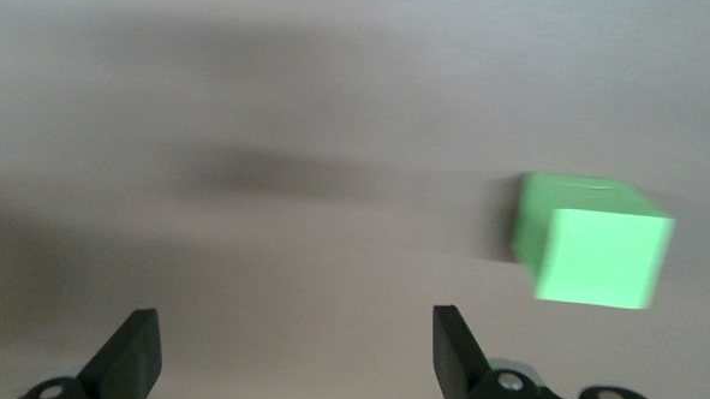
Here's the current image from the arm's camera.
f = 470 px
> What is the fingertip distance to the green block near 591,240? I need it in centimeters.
19.0 centimeters
